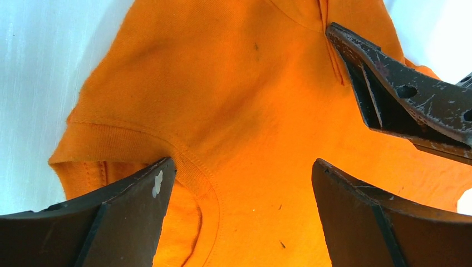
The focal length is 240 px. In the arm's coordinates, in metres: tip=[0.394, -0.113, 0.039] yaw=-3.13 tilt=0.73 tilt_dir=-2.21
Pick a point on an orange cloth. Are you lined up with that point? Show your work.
Orange cloth: pixel (217, 90)
Spot straight below the gripper: (224, 152)
Gap right in the picture ≈ -0.006 m
Gap up in the picture ≈ 0.043 m
Picture right, in the arm's axes = (cos(yaw), sin(yaw)) = (cos(-3.13), sin(-3.13)) = (-1.000, -0.012)
Picture up, in the arm's axes = (-sin(yaw), cos(yaw)) = (0.012, -1.000)
Move = gap right · picture right + gap up · picture up = -0.006 · (-1.000, -0.012) + 0.043 · (0.012, -1.000) = (0.007, -0.043) m
New position = tip + move = (0.394, -0.113) + (0.007, -0.043) = (0.401, -0.156) m
Distance to move = √(0.007² + (-0.043)²) = 0.044 m
Lined up (within 0.02 m)? 0.044 ≥ 0.02, so no
